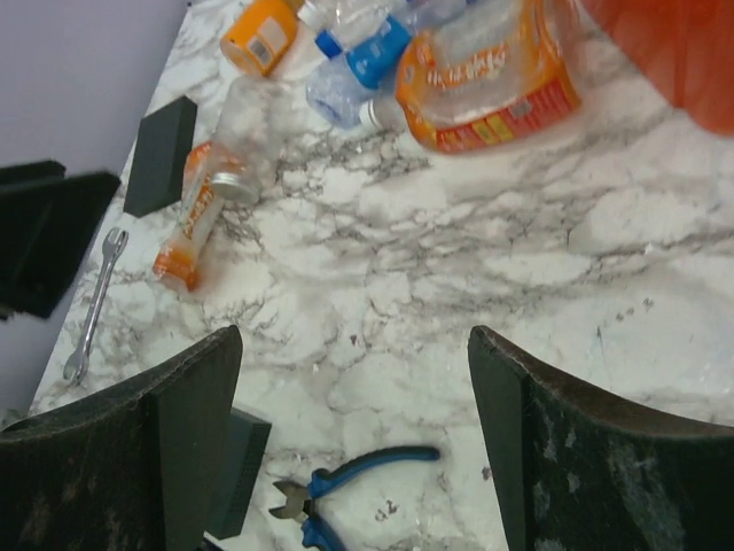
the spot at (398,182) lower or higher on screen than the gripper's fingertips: Higher.
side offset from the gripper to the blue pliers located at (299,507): Left: 2.0 in.
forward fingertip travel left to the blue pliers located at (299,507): 0.3 in.
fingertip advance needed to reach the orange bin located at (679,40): 7.6 in.
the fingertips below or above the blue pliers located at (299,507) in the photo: Above.
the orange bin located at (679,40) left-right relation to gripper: Right.
